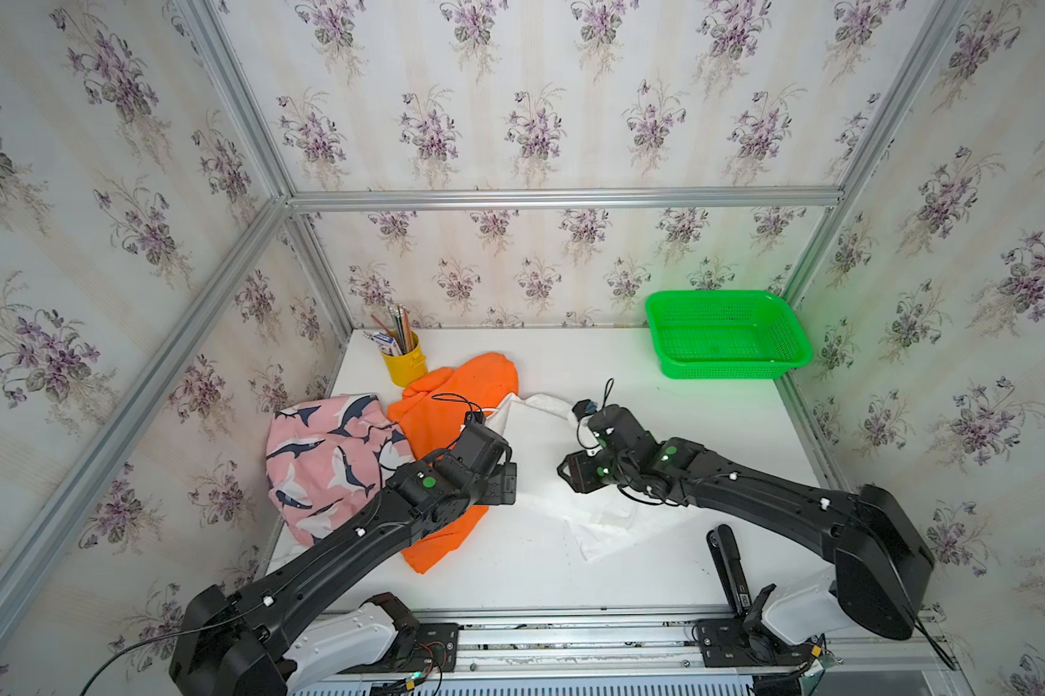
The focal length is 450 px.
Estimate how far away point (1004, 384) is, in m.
0.676
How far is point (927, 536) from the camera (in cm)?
80.2
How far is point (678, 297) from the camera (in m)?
1.187
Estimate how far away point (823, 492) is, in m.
0.482
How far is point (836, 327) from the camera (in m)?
1.040
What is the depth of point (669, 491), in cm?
59.1
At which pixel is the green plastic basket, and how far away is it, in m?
(698, 335), 1.227 m
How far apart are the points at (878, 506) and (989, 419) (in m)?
0.441
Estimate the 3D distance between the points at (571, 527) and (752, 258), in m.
0.791
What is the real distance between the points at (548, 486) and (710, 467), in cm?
41.1
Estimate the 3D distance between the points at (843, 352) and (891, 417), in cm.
19.0
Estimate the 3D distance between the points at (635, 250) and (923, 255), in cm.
55.7
